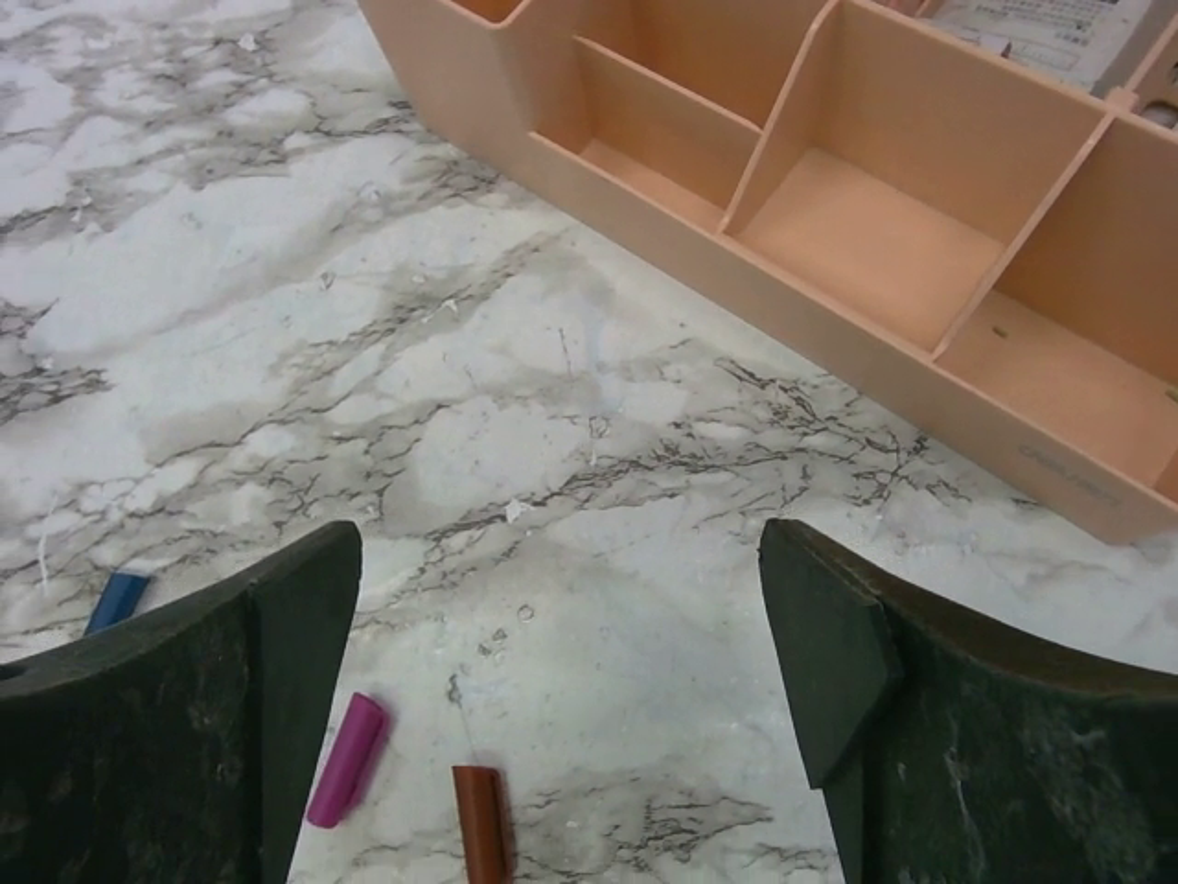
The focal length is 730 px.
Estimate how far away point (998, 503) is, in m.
0.243
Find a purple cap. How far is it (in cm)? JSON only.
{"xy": [350, 768], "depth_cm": 23.7}
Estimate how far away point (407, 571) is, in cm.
26.4
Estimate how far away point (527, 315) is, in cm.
28.9
